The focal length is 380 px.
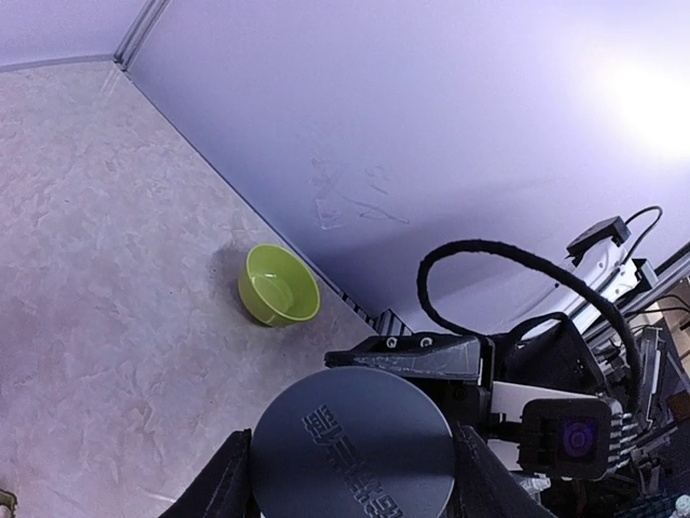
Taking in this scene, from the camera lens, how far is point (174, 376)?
335mm

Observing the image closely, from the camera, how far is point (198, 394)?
342 mm

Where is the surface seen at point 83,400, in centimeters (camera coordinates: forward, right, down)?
(25.1, -22.0, 11.8)

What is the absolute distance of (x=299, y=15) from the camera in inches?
20.77

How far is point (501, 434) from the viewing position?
0.174m

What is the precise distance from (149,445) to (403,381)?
11.52 inches

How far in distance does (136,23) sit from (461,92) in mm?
607

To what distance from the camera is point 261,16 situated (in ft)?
1.767

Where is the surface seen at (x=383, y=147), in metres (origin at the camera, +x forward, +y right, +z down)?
(0.596, 0.060, -0.181)

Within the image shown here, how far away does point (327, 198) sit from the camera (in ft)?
2.149

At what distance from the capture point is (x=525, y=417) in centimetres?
15.1

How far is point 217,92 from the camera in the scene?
0.613 metres

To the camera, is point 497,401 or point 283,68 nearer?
point 497,401

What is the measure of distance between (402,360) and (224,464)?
9.7 cm

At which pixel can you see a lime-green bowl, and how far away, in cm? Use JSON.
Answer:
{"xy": [278, 286], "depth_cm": 50.8}

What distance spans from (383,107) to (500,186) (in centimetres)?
22.7

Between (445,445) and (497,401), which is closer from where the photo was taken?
(445,445)

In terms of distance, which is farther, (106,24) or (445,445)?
(106,24)
